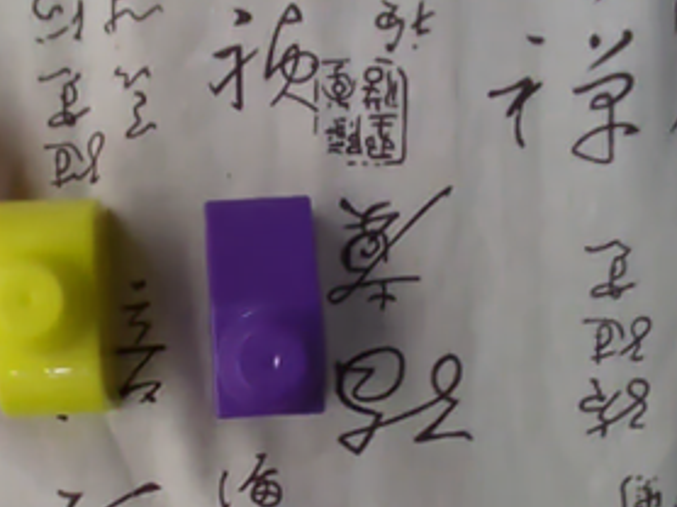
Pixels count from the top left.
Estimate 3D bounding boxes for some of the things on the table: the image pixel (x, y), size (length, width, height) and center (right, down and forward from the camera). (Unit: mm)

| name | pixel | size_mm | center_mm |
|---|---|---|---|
| purple toy block | [261, 259] | [60, 30, 54] | [-21, 15, 306] |

